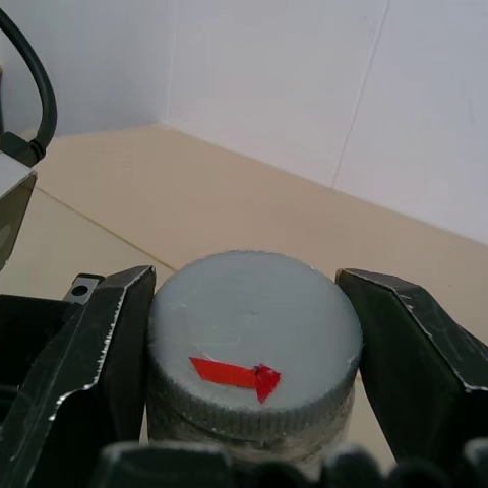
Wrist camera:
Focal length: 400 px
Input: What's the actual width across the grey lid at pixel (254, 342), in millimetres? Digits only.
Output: 43
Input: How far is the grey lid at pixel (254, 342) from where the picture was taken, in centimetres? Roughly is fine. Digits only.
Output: 8
